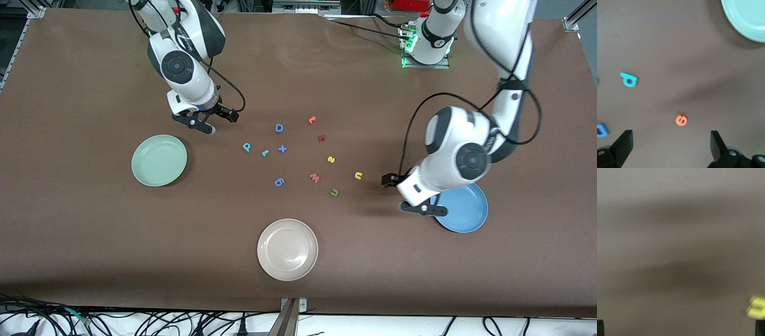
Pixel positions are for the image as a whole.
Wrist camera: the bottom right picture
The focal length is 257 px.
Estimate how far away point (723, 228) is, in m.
0.30
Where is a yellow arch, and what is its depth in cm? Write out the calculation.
Pixel: (759, 306)
Edges: (755, 318), (762, 296)
Size in pixels = sqrt((762 - 755)**2 + (318 - 296)**2) = 23 px
Real size ~ 3.0 cm
Depth = focal length * real size / size in pixels = 257 * 3.0 / 23 = 33.5 cm
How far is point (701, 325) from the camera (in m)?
0.32
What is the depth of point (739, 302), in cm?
31.8
